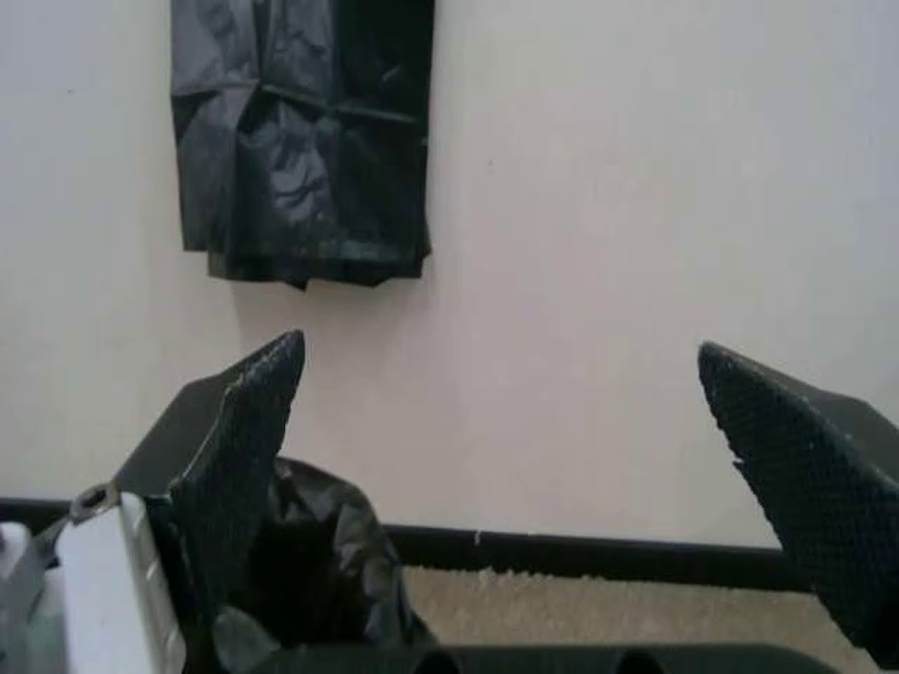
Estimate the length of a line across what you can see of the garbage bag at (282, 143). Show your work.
Actual size ≈ 26.5 cm
Edges: (177, 143), (426, 143)
Size in the image = 426 - 177 = 249 px
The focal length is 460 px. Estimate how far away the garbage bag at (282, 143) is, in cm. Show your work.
Depth = focal length · actual size / size in the image = 460 · 26.5 / 249 = 49.0 cm
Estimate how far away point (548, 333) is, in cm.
58.8
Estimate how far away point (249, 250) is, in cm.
45.1
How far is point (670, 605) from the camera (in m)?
0.649
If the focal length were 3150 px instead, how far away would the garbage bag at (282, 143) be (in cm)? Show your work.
Depth = focal length · actual size / size in the image = 3150 · 26.5 / 249 = 335.2 cm
